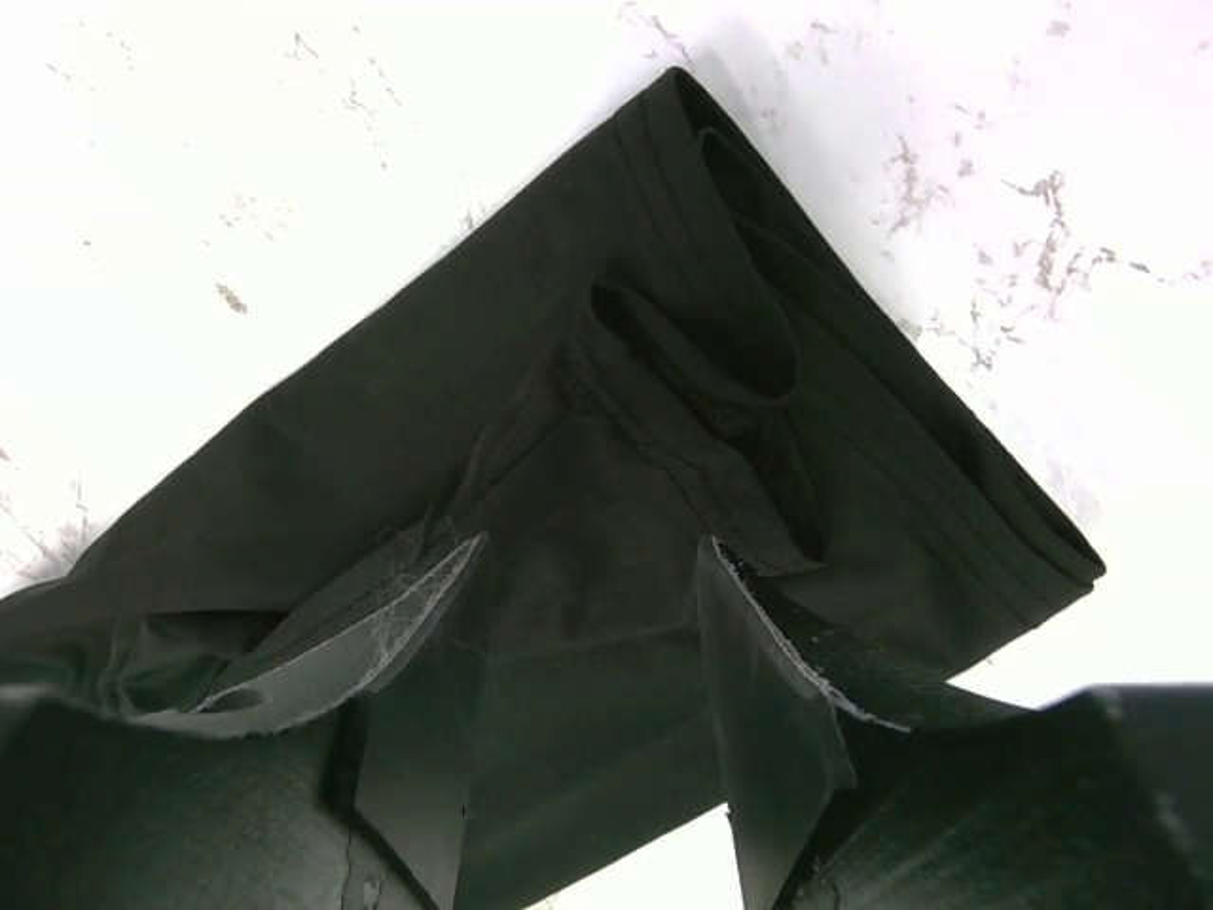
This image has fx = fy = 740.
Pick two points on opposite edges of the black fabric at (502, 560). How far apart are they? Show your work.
Real size ~ 16.8 cm
Edge pixels: (332, 346), (702, 810)
Size in the image = sqrt((702 - 332)**2 + (810 - 346)**2) = 593 px
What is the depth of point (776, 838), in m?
0.085
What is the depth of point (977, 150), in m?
0.156
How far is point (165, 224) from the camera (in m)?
0.222
